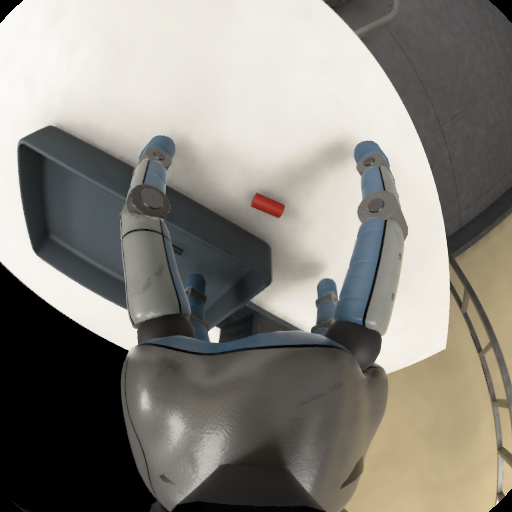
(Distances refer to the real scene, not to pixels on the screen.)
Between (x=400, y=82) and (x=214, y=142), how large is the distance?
3.076ft

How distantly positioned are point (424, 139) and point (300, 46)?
1.014m

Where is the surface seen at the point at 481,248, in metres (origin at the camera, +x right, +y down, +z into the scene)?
(1.486, -0.049, 0.791)

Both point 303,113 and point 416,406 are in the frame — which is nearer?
point 303,113

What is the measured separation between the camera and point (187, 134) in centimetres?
10.5

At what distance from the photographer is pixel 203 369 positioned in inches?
1.33

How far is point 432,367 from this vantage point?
0.756 metres

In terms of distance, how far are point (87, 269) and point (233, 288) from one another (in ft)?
0.536

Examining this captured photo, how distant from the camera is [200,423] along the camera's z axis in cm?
2.6

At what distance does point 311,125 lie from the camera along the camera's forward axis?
0.099 metres

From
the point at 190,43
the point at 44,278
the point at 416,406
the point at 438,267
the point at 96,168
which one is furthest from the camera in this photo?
the point at 416,406

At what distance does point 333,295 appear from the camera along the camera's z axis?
140 millimetres

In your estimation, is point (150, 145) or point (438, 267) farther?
point (438, 267)

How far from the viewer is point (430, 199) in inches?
4.74

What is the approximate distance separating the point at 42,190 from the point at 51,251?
73 mm

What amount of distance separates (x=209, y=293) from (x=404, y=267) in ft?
0.660

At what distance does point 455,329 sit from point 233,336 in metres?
1.336

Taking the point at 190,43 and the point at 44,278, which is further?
the point at 44,278

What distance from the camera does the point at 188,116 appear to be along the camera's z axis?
0.097 meters

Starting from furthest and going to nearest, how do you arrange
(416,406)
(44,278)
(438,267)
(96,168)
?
(416,406)
(44,278)
(438,267)
(96,168)

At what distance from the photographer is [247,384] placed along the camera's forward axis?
0.028 metres

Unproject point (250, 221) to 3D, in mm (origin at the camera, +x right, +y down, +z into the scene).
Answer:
(-4, -25, 148)

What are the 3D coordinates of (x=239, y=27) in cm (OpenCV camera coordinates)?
(-0.8, -11.7, 6.0)
